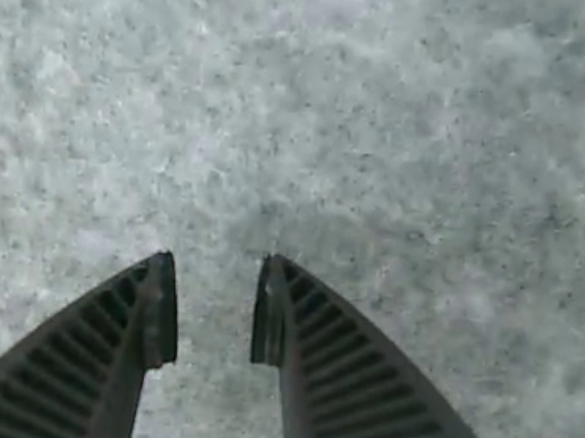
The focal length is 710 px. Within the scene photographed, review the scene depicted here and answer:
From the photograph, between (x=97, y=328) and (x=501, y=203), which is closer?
(x=97, y=328)

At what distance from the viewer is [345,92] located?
154mm

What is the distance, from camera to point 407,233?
15.9 centimetres

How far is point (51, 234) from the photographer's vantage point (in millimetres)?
145

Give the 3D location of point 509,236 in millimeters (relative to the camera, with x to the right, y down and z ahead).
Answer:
(48, 4, 164)

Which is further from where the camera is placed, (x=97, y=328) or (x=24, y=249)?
(x=24, y=249)

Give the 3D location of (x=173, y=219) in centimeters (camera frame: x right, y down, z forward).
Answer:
(-2.5, 0.0, 15.0)

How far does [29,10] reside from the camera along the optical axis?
139 mm

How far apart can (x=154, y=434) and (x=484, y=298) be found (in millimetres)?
78

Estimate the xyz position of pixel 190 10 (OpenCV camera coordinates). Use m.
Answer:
(-0.021, -0.044, 0.145)

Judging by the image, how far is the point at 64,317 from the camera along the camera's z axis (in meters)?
0.105

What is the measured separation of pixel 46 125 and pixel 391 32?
76 mm

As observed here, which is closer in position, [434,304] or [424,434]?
[424,434]

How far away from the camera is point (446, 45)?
0.156m

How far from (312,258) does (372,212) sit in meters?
0.016

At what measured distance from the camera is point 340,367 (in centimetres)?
10.3

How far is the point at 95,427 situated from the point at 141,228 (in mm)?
65

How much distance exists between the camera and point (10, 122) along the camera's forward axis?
0.141 metres

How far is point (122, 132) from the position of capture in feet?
0.478

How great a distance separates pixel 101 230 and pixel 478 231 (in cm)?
8.2
